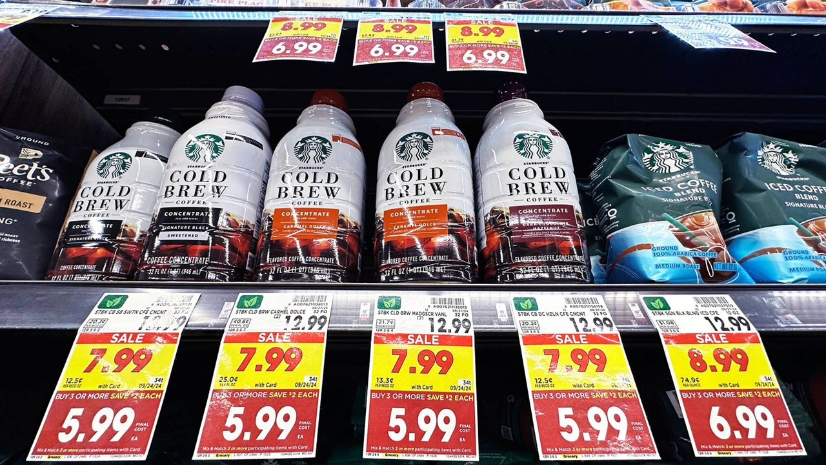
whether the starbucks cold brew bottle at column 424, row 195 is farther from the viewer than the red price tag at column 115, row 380 yes
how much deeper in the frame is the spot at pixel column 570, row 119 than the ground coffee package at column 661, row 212 23.7 cm
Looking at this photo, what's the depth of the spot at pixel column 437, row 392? 43.5 cm
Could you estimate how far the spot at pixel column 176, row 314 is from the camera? 47.3 cm
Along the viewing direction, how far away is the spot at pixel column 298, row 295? 49.5 cm
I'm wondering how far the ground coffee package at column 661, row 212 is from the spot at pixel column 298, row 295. 41.6 cm
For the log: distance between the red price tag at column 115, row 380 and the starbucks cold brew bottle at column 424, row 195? 34.1 cm
